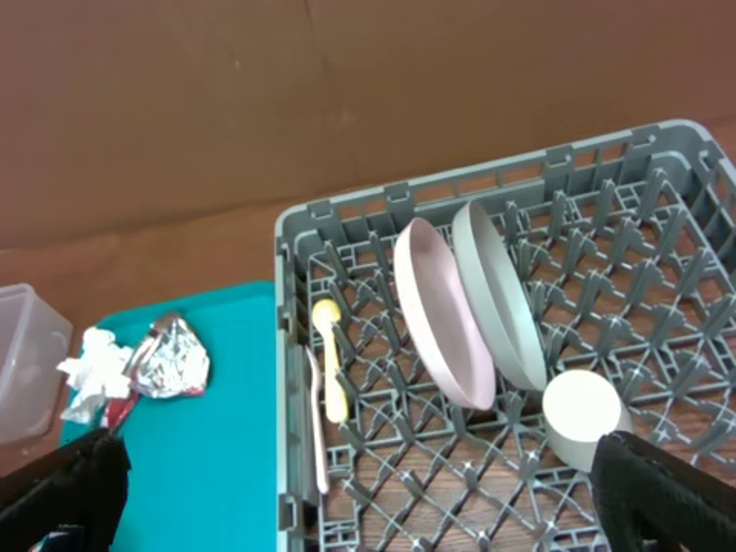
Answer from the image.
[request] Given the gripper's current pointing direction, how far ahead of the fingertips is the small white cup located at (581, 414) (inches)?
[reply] 9.2
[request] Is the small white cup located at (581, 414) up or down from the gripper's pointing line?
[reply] down
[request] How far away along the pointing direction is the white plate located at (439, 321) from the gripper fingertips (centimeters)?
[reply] 29.5
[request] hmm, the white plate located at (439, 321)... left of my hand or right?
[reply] right
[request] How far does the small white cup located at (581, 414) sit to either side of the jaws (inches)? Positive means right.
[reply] +6.7
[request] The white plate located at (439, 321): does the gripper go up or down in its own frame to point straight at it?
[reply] down
